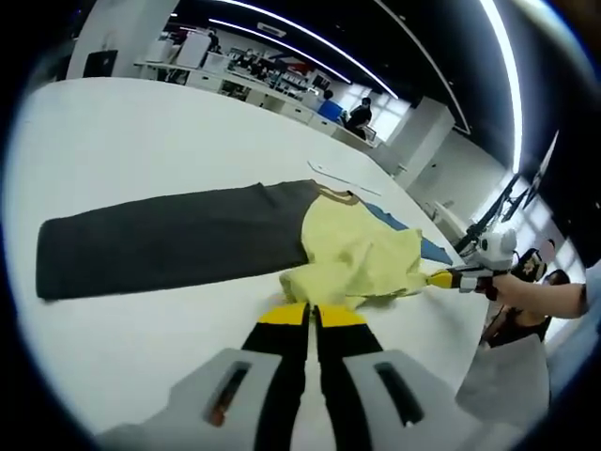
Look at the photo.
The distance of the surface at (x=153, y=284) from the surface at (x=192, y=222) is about 8.7 cm.
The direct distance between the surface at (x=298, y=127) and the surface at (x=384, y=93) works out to 583.4 cm.
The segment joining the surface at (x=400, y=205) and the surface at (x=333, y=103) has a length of 224.1 cm.
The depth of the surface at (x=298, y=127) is 85.9 cm.
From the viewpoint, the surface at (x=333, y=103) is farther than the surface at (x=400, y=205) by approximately 164.0 cm.
